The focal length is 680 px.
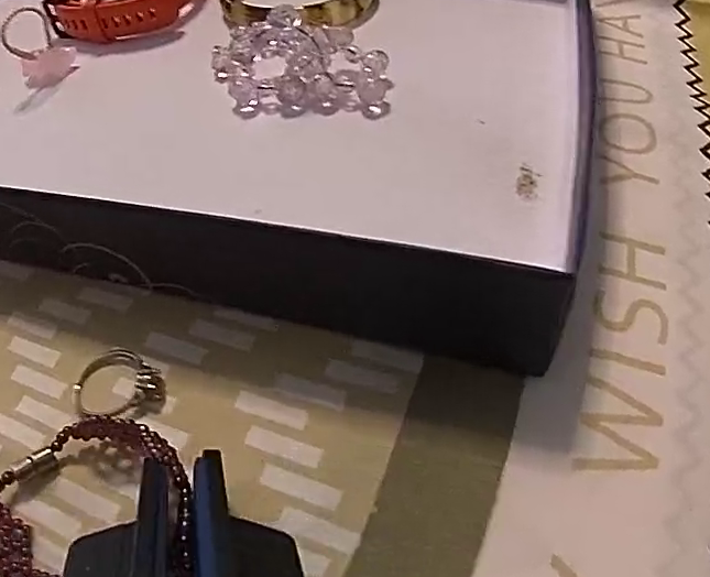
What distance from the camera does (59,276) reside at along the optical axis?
170mm

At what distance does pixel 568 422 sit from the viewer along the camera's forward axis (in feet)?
0.442

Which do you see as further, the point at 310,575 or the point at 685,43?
the point at 685,43

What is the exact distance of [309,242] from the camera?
0.130 metres

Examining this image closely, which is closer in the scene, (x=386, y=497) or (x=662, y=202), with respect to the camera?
(x=386, y=497)

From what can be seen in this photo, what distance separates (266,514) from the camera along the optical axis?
0.412 feet

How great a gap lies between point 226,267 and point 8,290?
0.071 m

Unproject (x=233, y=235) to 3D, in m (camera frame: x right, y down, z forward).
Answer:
(-0.024, -0.011, 0.135)

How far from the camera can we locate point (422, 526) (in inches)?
4.81

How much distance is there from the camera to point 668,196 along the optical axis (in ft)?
0.573

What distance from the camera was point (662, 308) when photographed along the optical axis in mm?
151

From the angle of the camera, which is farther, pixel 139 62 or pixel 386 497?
pixel 139 62

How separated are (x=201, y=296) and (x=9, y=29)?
21.4 centimetres

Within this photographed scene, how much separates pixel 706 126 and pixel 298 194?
132 millimetres

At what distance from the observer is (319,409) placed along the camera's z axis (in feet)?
0.460

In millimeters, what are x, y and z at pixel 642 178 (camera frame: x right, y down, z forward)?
(84, -31, 180)

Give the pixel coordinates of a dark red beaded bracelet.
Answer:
(14,532)

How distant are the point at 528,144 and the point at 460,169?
0.079 ft
